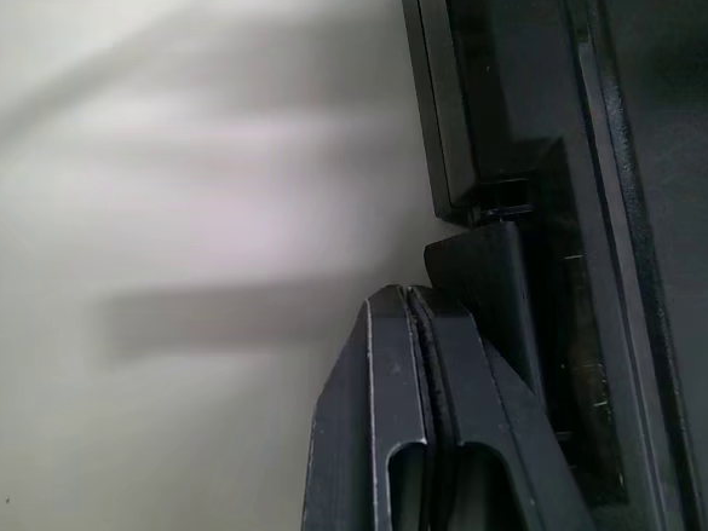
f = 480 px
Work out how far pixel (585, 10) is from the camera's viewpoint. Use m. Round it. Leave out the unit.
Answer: 0.08
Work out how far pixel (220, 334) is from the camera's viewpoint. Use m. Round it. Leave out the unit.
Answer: 0.10
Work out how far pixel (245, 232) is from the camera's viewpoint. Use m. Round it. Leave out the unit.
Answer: 0.10
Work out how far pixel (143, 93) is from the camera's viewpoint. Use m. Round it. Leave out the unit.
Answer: 0.10
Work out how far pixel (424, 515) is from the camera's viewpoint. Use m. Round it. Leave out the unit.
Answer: 0.06
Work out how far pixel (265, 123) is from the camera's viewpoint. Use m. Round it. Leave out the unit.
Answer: 0.11
